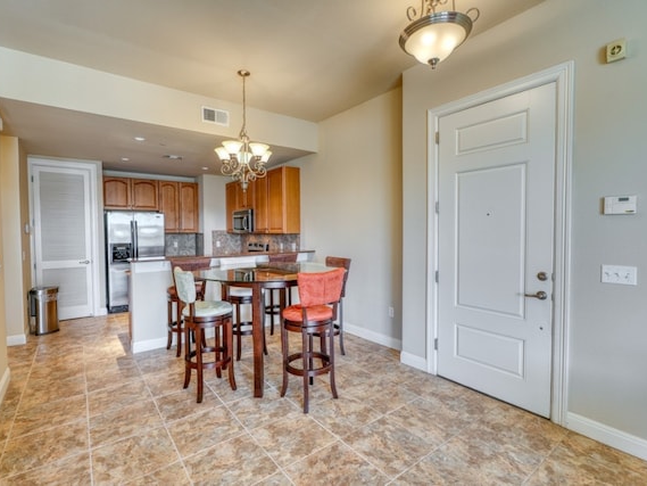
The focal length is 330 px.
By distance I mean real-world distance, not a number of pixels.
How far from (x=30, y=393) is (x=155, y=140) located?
280cm

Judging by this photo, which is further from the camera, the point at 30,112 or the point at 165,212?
the point at 165,212

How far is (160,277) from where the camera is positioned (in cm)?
375

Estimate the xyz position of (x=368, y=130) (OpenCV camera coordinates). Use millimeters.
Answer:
(535, -1340, 3917)

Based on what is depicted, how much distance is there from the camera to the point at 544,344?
92.5 inches

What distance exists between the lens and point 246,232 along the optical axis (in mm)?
5796

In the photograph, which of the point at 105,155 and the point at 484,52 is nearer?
the point at 484,52

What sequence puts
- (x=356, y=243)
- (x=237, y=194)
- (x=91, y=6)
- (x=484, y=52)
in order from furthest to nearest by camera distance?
1. (x=237, y=194)
2. (x=356, y=243)
3. (x=484, y=52)
4. (x=91, y=6)

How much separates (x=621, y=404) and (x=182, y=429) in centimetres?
278

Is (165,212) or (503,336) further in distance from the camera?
(165,212)

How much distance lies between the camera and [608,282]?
2065 millimetres

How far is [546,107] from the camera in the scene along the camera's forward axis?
2.28 m

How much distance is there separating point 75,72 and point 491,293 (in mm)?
4057

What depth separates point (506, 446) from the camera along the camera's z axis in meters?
2.06

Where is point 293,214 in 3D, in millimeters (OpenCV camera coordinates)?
(-458, -431, 4969)

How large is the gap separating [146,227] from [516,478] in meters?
5.94

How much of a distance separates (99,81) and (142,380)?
2.79 metres

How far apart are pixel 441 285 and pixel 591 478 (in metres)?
1.51

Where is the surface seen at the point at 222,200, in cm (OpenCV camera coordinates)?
(-205, -84, 652)

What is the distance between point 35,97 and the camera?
2.72 m

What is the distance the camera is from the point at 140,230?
5.65 meters

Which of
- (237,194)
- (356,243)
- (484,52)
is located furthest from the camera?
(237,194)

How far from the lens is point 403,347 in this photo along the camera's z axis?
3.34m
